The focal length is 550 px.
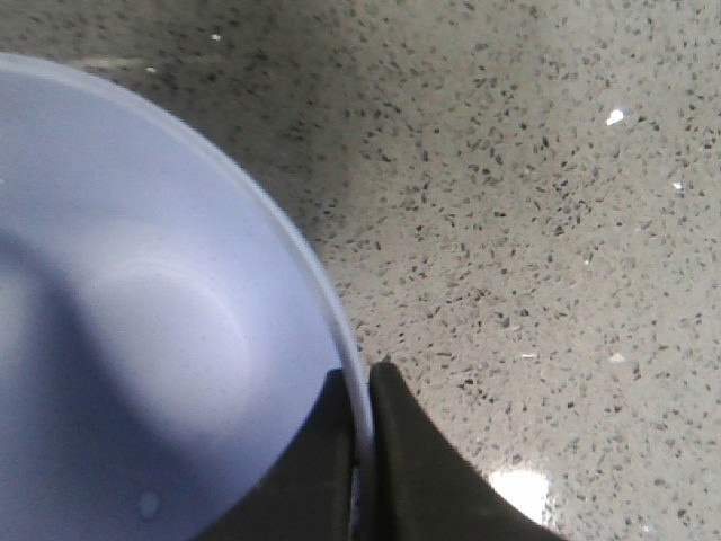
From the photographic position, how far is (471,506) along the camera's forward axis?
6.7 centimetres

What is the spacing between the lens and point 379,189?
18.1cm

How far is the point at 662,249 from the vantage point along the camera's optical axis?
17.9 centimetres

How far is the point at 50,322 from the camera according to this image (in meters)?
0.154

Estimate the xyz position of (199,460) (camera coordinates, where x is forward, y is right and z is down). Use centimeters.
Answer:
(15.2, -4.5, 5.5)

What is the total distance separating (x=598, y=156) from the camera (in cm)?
17.9

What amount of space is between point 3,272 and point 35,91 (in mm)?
64

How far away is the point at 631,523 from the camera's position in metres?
0.183

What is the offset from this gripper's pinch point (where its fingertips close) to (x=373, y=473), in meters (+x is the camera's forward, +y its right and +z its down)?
(-0.024, 0.001, 0.004)

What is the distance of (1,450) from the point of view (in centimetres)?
14.8

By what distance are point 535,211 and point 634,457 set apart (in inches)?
3.42

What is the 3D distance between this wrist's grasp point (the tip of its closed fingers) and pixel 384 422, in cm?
2.8

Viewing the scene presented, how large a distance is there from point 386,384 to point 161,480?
0.281ft

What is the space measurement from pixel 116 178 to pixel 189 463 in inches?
3.10

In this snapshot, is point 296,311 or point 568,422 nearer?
point 296,311

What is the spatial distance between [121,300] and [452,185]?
106 mm

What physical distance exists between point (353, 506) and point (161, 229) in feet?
0.295

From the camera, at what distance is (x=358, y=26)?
0.590 feet

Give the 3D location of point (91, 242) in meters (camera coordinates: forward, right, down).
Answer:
(0.149, -0.073, -0.004)

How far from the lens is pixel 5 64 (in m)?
0.100

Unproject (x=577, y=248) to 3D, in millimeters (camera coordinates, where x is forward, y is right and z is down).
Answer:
(180, 69, -3)

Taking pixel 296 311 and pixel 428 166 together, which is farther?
pixel 428 166

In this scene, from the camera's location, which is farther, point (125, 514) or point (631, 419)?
point (631, 419)

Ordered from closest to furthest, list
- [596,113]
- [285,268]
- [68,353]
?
[285,268] → [68,353] → [596,113]

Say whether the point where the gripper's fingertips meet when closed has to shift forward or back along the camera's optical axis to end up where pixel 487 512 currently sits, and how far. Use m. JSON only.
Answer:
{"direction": "back", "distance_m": 0.052}

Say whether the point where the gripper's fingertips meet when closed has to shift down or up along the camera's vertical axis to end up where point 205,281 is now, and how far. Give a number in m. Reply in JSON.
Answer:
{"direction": "up", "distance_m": 0.026}

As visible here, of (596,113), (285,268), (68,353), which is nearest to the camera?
(285,268)
